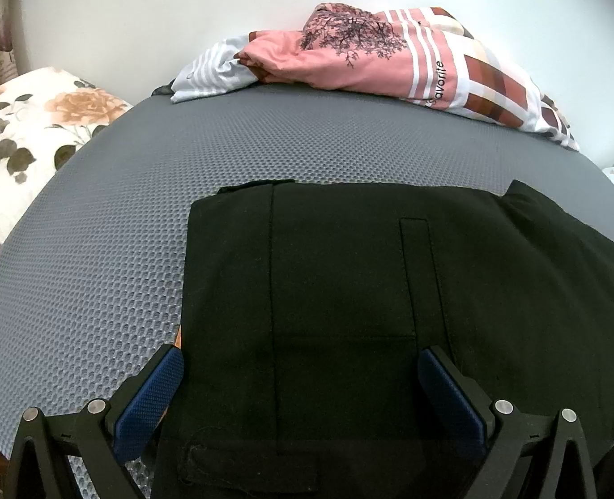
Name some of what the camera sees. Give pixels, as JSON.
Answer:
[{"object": "floral pillow", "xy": [7, 151]}]

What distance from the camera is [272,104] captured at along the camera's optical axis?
34.4cm

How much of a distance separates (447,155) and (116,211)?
337 mm

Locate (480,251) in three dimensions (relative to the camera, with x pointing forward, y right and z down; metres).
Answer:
(0.134, 0.098, 0.000)

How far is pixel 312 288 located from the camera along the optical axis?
11.6 cm

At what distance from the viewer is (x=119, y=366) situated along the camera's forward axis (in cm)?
11.1

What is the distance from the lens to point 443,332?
0.361ft

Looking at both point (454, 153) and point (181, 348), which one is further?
point (454, 153)

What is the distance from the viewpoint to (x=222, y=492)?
60 mm

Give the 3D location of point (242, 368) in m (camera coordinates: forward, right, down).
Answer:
(0.097, -0.025, 0.045)

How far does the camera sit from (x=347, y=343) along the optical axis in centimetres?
10.5

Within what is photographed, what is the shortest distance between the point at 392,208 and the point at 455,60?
387 mm

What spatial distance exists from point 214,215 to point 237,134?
180 mm

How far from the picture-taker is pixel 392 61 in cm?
33.0

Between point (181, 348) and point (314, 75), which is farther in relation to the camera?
point (314, 75)

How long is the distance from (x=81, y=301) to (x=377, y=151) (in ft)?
0.932

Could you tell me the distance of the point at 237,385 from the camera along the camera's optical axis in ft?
0.304

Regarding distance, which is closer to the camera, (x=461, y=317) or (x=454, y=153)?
(x=461, y=317)
